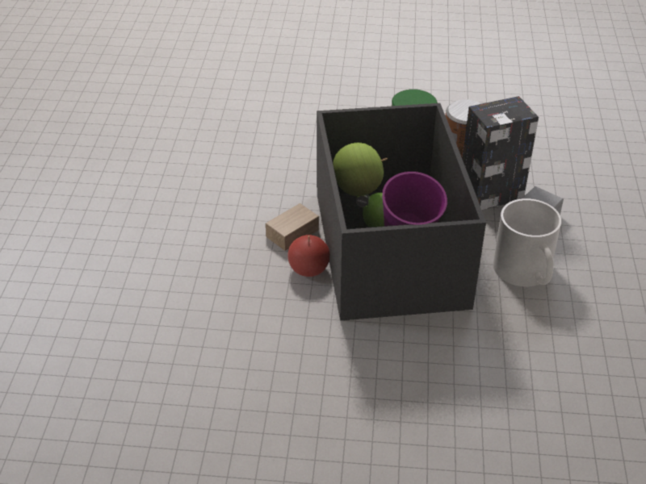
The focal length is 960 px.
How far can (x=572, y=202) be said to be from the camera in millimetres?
1615

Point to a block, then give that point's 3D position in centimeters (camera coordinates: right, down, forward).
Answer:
(291, 226), at (-4.9, -2.5, 151.8)

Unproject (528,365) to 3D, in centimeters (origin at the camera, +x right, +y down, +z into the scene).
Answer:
(28.9, 17.3, 134.1)

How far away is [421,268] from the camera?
4.440 ft

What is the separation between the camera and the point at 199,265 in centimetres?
149.3

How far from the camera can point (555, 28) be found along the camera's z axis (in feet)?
6.77

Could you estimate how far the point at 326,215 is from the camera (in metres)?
1.49

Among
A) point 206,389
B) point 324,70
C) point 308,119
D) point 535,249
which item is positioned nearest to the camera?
point 206,389

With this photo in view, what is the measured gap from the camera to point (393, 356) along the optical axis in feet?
4.44

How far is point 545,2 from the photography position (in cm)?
215.2

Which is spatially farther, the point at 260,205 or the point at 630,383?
the point at 260,205

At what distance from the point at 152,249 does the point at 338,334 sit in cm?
34.7

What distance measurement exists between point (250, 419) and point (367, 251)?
0.911ft

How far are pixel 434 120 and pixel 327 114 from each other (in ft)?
0.58

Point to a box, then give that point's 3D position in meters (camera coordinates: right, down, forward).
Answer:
(499, 150), at (0.281, -0.146, 1.523)

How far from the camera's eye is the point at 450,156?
4.785 ft

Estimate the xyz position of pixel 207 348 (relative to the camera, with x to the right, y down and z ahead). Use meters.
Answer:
(-0.164, 0.152, 1.363)

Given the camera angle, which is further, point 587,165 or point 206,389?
point 587,165

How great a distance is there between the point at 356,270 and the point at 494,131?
0.34 m
